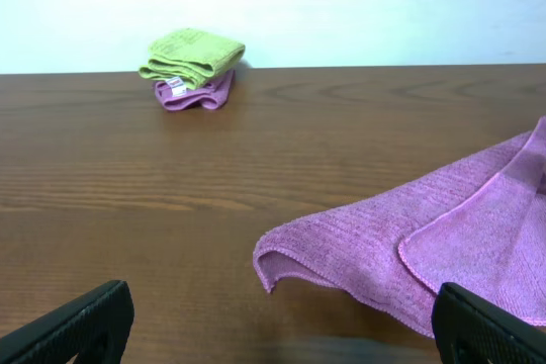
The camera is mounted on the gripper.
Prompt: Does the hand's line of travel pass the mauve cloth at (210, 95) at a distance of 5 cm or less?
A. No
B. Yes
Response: A

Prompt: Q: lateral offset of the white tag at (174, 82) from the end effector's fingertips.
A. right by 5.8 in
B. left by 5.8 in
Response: B

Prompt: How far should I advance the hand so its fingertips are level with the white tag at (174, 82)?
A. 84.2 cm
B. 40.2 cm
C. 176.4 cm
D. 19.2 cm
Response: B

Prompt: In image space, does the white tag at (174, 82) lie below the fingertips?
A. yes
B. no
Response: B

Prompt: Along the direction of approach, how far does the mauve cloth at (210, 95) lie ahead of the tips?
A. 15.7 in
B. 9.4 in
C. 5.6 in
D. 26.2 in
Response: A

